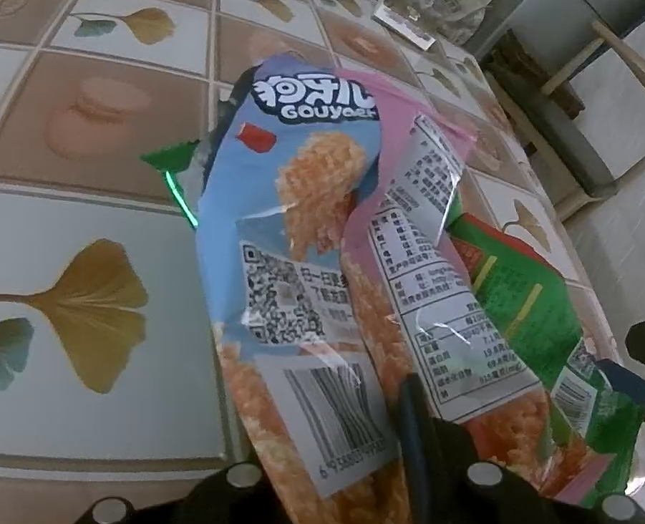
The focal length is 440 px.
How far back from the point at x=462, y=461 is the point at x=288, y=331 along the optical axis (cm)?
Around 2.1 cm
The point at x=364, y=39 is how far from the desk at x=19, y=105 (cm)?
Around 31.3 cm
